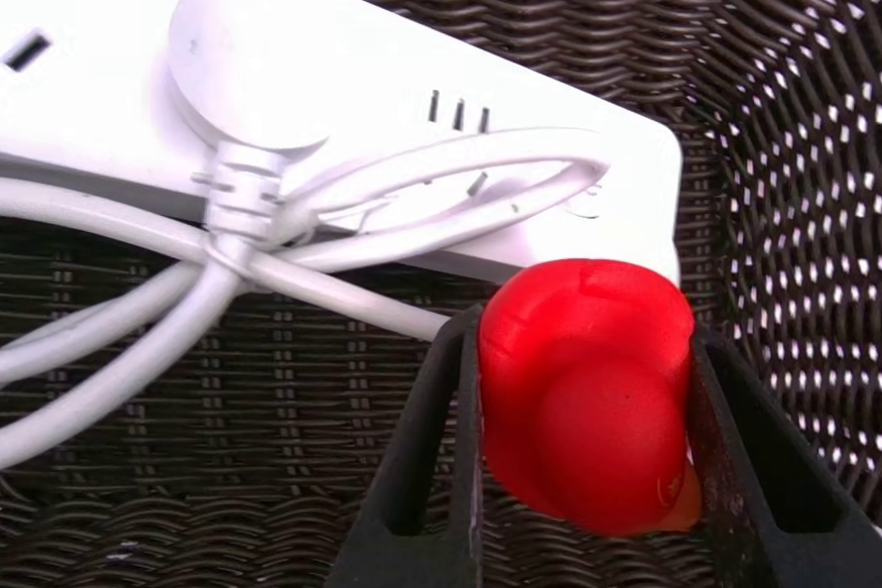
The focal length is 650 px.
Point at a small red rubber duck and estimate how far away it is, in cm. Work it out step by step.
Position in the image: (590, 395)
Endpoints: (583, 260), (593, 533)
Size in pixels = √((593 − 583)² + (533 − 260)²) = 273 px
Real size ≈ 4.5 cm
Distance from the camera = focal length × real size ÷ size in pixels = 650 × 4.5 ÷ 273 = 10.7 cm
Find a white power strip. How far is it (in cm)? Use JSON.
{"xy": [85, 115], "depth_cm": 11.2}
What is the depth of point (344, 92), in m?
0.13
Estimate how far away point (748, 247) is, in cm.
20.8
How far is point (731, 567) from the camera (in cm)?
8.2
